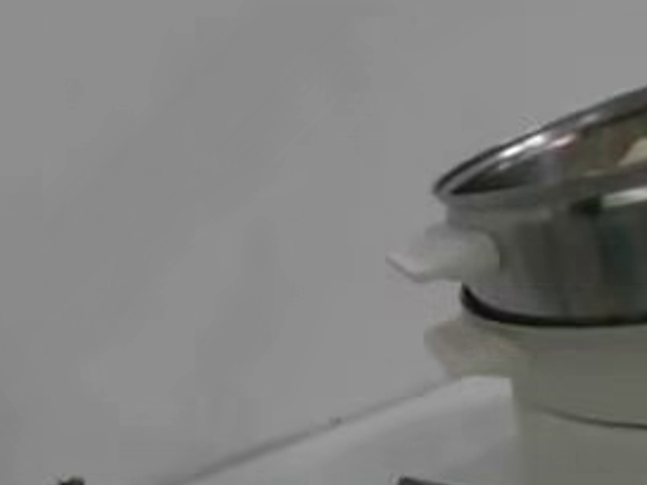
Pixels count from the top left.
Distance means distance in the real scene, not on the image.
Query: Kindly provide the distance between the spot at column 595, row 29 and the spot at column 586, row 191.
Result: 45.6 centimetres
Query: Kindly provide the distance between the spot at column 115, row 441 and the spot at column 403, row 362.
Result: 29.3 centimetres
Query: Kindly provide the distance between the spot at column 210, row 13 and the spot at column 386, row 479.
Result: 43.3 centimetres
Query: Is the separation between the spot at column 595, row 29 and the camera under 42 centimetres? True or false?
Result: false
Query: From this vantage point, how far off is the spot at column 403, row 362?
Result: 77.7 centimetres
